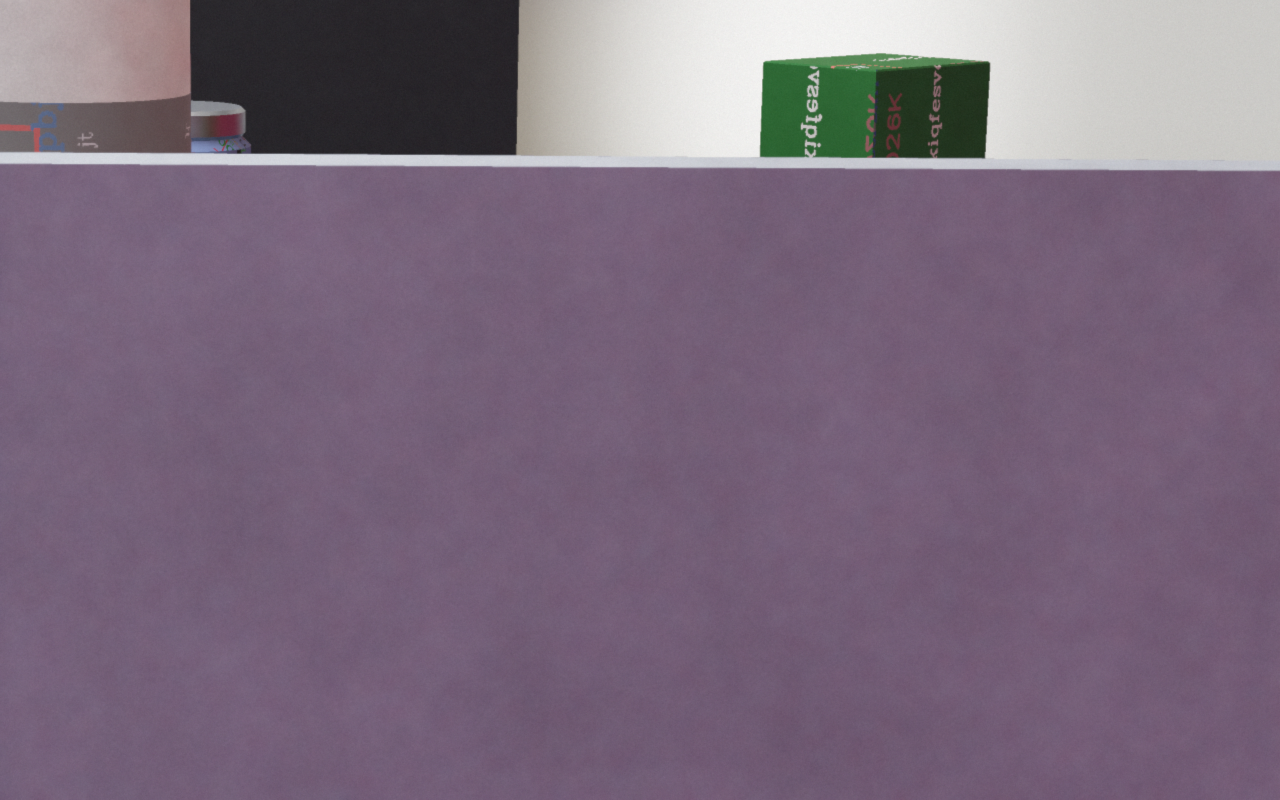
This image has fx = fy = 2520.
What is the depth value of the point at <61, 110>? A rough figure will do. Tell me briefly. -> About 31 in from the camera.
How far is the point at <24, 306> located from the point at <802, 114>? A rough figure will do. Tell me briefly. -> 24 in
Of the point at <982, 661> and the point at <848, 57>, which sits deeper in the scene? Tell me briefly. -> the point at <848, 57>
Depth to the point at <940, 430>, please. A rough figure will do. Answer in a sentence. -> The camera is 22 in from the point at <940, 430>.
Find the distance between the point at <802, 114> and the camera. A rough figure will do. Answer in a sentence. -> The depth is 42 in.
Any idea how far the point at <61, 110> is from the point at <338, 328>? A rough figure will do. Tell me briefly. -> Approximately 12 in.
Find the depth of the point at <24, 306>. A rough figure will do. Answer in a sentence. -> It's 20 in away.
